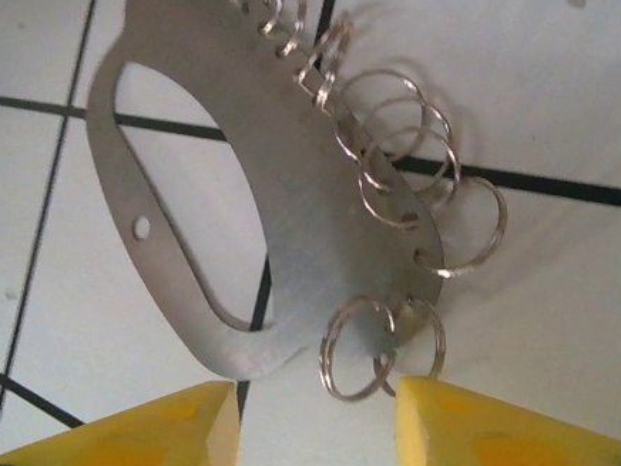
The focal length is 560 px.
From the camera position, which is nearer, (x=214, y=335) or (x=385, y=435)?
(x=385, y=435)

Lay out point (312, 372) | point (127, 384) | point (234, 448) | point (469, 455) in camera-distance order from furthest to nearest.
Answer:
point (127, 384), point (312, 372), point (234, 448), point (469, 455)

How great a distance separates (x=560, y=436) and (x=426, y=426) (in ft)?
0.053

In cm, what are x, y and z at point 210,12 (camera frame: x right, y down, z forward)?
(-3.1, -6.8, 17.0)

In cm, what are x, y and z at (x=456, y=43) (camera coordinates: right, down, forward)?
(3.5, -4.6, 13.3)

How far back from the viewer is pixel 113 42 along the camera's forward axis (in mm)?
192

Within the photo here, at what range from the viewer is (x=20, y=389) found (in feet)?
0.653

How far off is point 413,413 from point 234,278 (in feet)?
0.288

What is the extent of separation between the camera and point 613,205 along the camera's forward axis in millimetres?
114

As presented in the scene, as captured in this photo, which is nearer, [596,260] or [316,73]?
[596,260]

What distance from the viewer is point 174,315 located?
168 mm

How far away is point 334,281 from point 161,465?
0.082m

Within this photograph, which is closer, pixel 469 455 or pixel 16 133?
pixel 469 455

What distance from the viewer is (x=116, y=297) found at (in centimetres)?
18.0

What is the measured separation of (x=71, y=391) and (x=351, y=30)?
0.472ft

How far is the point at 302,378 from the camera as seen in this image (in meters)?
0.146

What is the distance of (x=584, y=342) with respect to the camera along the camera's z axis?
0.378 ft

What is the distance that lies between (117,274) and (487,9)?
133mm

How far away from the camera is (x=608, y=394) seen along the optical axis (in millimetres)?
113

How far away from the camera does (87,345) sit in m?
0.185

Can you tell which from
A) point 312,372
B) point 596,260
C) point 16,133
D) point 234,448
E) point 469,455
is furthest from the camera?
point 16,133

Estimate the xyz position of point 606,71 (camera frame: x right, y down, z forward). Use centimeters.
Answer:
(6.2, -3.4, 11.7)

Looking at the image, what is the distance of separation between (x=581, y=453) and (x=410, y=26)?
0.348 feet
